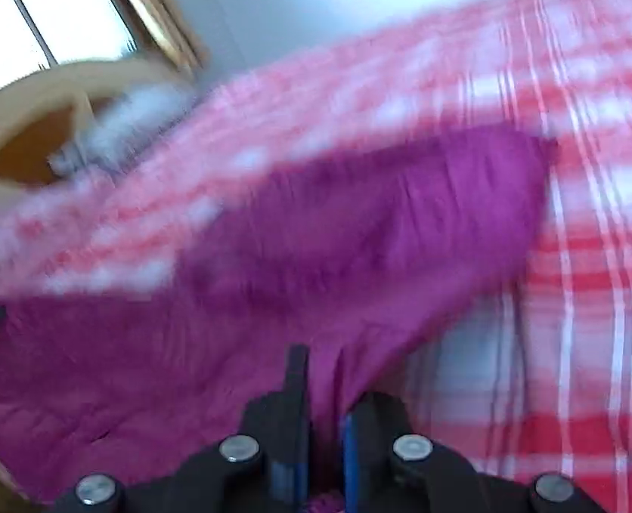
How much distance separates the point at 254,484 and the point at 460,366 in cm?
26.9

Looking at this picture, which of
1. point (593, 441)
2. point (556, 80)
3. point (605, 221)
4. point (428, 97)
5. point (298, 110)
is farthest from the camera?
point (298, 110)

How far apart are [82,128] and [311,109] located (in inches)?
45.08

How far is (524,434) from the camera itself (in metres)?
0.25

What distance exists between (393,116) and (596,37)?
392 mm

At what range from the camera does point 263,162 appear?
837 millimetres

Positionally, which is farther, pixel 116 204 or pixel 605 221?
pixel 116 204

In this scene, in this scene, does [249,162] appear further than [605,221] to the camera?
Yes

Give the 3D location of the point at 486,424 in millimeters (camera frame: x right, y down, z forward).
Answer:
(110, 110, 272)

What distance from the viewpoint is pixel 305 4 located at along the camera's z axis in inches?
94.42

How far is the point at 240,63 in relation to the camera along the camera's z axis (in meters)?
2.74

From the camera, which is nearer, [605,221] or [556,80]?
[605,221]

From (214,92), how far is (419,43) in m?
1.02

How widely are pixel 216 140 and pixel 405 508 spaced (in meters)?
1.16

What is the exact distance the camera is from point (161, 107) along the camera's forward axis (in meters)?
1.64

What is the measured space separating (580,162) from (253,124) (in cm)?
83.6

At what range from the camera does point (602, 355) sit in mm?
258

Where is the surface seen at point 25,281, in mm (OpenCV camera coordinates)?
(-694, 65, 952)

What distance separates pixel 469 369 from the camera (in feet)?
1.02

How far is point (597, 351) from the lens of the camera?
10.32 inches

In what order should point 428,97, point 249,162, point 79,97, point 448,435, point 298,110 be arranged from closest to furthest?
point 448,435
point 428,97
point 249,162
point 298,110
point 79,97

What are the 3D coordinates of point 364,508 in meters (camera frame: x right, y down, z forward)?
(0.008, 0.043, 0.071)

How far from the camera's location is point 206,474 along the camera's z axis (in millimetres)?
72
